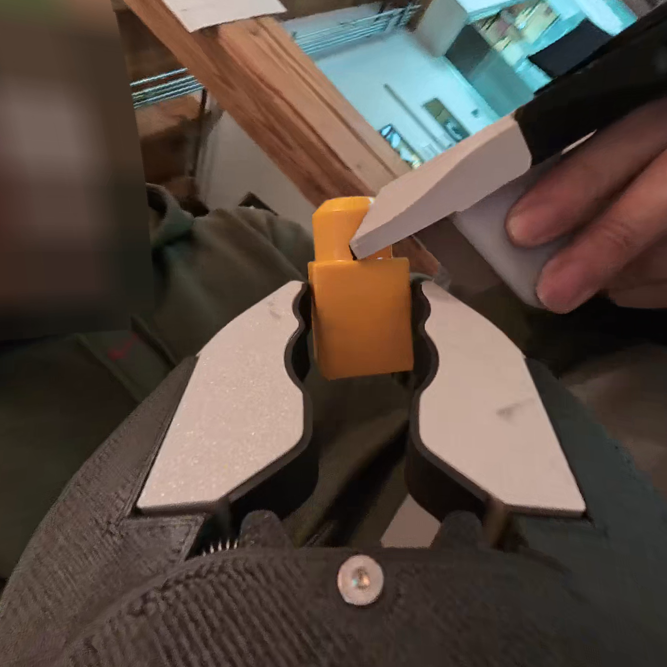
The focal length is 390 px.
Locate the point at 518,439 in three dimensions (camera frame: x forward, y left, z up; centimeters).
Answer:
(7.2, -3.5, -2.0)

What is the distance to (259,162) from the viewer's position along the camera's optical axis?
3857 mm

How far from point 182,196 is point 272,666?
5260 mm

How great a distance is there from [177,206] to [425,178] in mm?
388

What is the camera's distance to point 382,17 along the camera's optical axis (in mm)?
3968

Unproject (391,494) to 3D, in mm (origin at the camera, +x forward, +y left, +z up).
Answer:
(311, -48, -125)

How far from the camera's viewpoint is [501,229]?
11.0cm

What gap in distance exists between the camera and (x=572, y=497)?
0.206 feet

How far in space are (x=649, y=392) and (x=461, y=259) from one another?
12.1 centimetres

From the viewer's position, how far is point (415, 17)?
4643 millimetres

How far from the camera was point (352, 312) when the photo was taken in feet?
0.406

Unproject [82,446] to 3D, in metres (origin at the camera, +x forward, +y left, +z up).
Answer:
(0.295, 0.176, -0.078)

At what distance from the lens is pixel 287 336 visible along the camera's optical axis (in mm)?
101

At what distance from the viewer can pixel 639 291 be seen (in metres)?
0.143

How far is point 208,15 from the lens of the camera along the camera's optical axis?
0.817 meters

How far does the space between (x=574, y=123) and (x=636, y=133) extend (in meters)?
0.025

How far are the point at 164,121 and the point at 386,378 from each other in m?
4.251

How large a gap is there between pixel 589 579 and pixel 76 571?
7.1 cm
